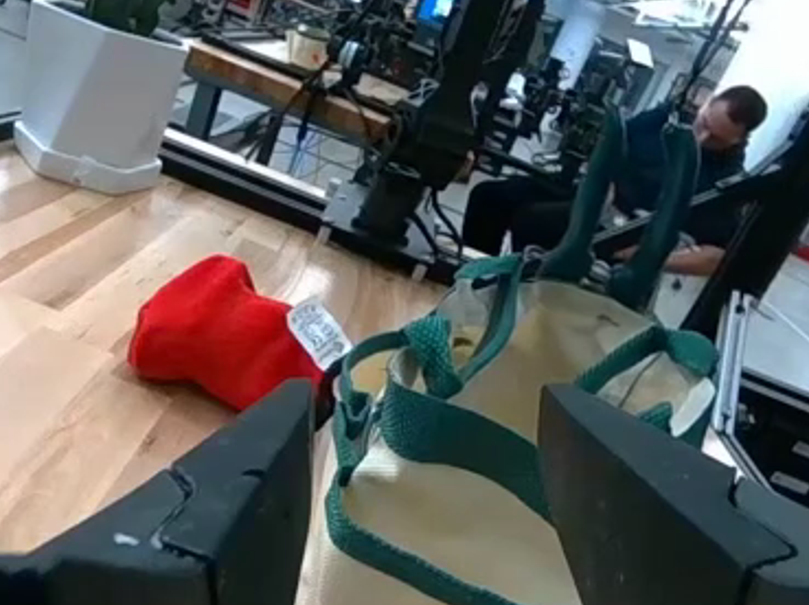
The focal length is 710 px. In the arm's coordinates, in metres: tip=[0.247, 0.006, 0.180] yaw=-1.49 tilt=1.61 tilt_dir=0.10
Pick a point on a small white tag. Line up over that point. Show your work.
Small white tag: at (314, 332)
Spot straight below the gripper: below the picture
Gap right in the picture ≈ -0.006 m
Gap up in the picture ≈ 0.267 m
Picture right, in the arm's axes = (cos(yaw), sin(yaw)) = (cos(-1.49), sin(-1.49)) = (0.081, -0.997)
Picture up, in the arm's axes = (-sin(yaw), cos(yaw)) = (0.997, 0.081)
Move = gap right × picture right + gap up × picture up = -0.006 × (0.081, -0.997) + 0.267 × (0.997, 0.081) = (0.266, 0.028) m
New position = tip + move = (0.247, 0.006) + (0.266, 0.028) = (0.513, 0.034) m
Distance to move = √(0.266² + 0.028²) = 0.267 m
Lined up already (within 0.02 m)? 0.267 ≥ 0.02, so no
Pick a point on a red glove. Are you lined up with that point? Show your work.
Red glove: at (215, 329)
Spot straight below the gripper: below the picture
Gap right in the picture ≈ -0.058 m
Gap up in the picture ≈ 0.277 m
Picture right, in the arm's axes = (cos(yaw), sin(yaw)) = (cos(-1.49), sin(-1.49)) = (0.081, -0.997)
Picture up, in the arm's axes = (-sin(yaw), cos(yaw)) = (0.997, 0.081)
Move = gap right × picture right + gap up × picture up = -0.058 × (0.081, -0.997) + 0.277 × (0.997, 0.081) = (0.271, 0.080) m
New position = tip + move = (0.247, 0.006) + (0.271, 0.080) = (0.518, 0.086) m
Distance to move = √(0.271² + 0.080²) = 0.283 m
Lined up (within 0.02 m)? 0.283 ≥ 0.02, so no
